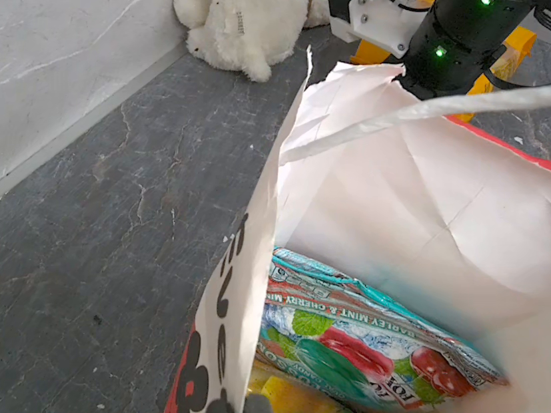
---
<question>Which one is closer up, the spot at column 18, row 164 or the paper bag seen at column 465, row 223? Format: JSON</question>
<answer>{"value": "paper bag seen at column 465, row 223"}</answer>
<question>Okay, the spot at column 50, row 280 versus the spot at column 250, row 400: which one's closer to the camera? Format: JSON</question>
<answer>{"value": "spot at column 250, row 400"}</answer>
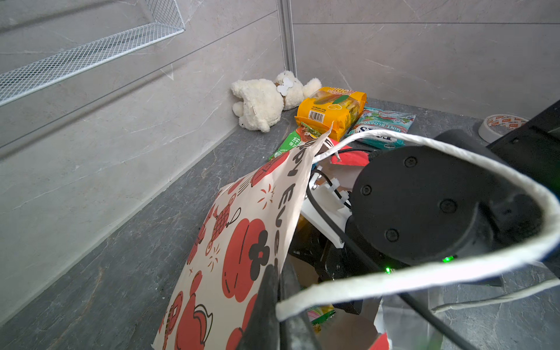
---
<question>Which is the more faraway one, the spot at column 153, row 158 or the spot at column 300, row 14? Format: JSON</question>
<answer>{"value": "spot at column 300, row 14"}</answer>
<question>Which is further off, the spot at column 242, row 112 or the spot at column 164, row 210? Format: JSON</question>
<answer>{"value": "spot at column 242, row 112"}</answer>
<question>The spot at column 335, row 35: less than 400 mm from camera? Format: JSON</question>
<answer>{"value": false}</answer>
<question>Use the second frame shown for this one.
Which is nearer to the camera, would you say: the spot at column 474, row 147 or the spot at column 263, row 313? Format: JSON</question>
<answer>{"value": "spot at column 263, row 313"}</answer>
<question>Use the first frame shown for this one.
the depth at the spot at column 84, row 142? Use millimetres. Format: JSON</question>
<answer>{"value_mm": 474}</answer>
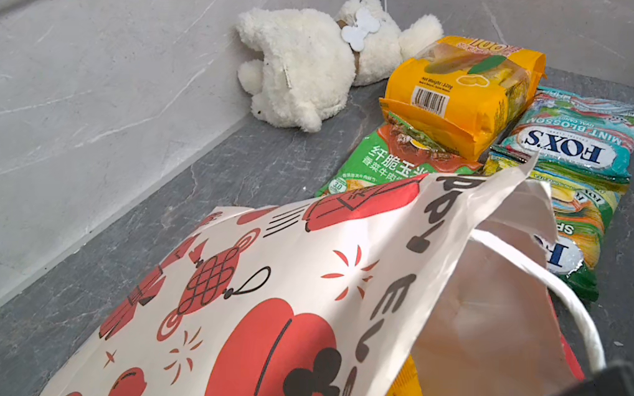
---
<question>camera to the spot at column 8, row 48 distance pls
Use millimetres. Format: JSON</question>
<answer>{"value_mm": 416}</answer>
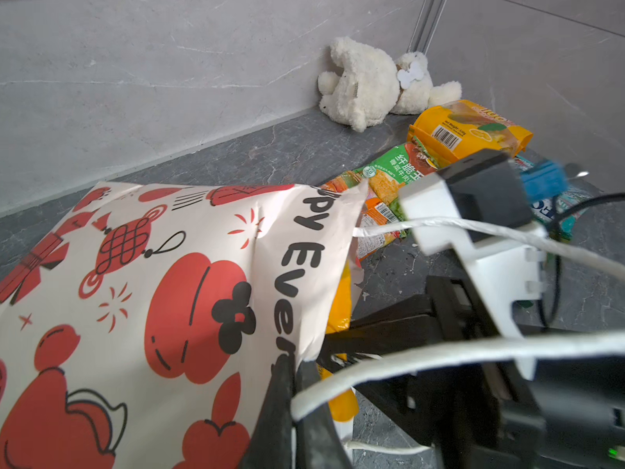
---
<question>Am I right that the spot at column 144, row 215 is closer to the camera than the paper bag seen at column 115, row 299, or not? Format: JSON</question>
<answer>{"value": false}</answer>
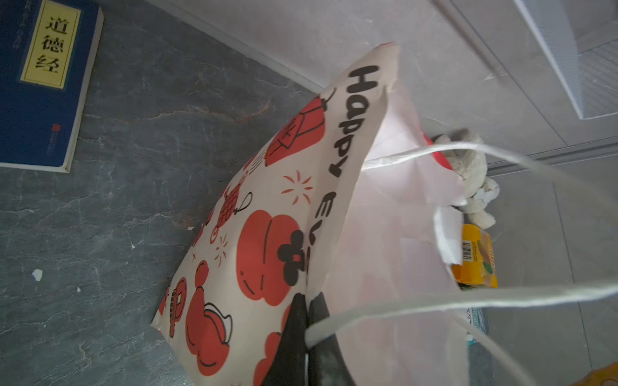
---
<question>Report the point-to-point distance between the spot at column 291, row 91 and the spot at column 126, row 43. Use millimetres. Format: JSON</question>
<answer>{"value_mm": 236}</answer>
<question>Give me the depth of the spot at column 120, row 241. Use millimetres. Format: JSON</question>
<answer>{"value_mm": 239}</answer>
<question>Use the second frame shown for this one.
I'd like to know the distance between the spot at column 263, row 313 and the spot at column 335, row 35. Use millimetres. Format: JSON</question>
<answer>{"value_mm": 750}</answer>
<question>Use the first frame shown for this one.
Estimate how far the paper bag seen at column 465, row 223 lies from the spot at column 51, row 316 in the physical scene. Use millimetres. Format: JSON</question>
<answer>{"value_mm": 331}</answer>
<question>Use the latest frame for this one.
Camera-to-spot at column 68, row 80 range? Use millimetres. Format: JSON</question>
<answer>{"value_mm": 228}</answer>
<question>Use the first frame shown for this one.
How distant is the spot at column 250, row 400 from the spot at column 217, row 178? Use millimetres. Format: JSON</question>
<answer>{"value_mm": 380}</answer>
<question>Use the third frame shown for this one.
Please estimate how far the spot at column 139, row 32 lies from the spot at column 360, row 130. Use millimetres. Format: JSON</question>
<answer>{"value_mm": 279}</answer>
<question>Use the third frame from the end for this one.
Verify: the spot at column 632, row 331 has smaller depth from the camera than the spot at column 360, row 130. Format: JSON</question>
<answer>{"value": true}</answer>
